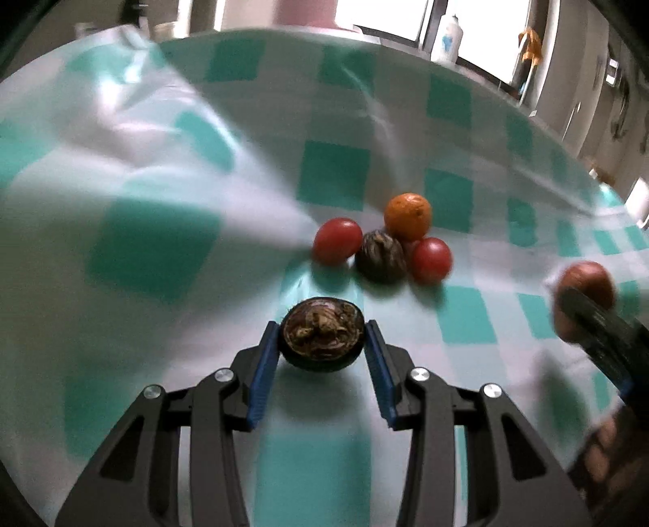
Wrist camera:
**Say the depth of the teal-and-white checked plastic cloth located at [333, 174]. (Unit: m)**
About 0.203 m

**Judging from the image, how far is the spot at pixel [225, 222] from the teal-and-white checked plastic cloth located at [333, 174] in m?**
About 0.114 m

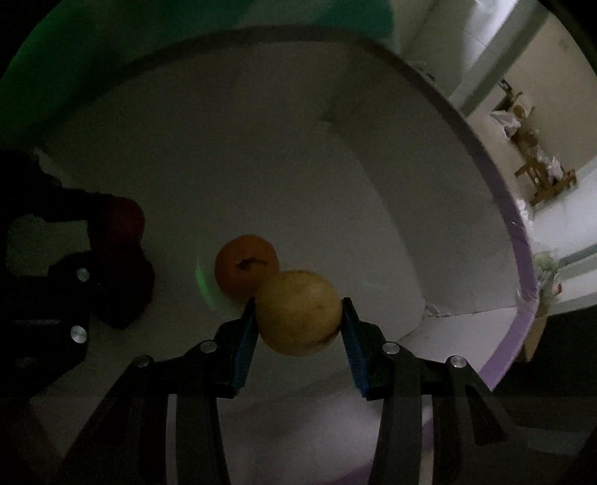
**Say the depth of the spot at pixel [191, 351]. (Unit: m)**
About 0.073 m

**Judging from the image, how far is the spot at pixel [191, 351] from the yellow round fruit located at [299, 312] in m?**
About 0.048 m

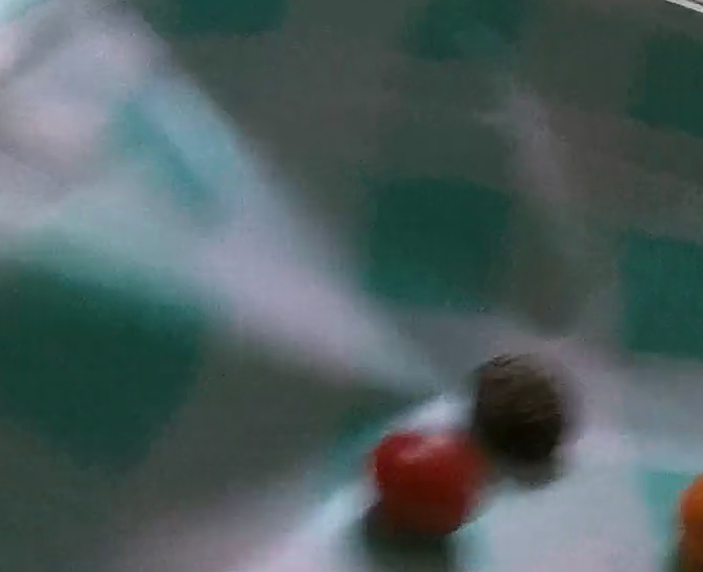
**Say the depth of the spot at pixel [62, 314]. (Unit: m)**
About 0.143 m

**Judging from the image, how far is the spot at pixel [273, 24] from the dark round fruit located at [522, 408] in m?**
About 0.199 m

